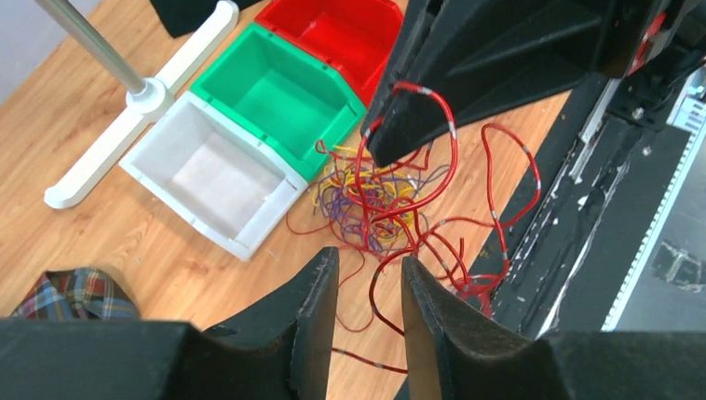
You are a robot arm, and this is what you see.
[request] The point at x=190, y=194 vs the point at x=322, y=344, which is nearer the lens?
[reply] The point at x=322, y=344
[request] What's the z-distance of the point at x=538, y=80 from the camera (centimetres)?
[reply] 13.3cm
[request] Which is closer: the point at x=583, y=314, the point at x=305, y=18?
[reply] The point at x=583, y=314
[request] Which sits further from the lens, the point at x=129, y=244 or the point at x=697, y=257?
[reply] The point at x=129, y=244
[request] Measure the point at x=129, y=244 to the point at x=583, y=314, straight line. (Unit: centimetres)
[reply] 56.0cm
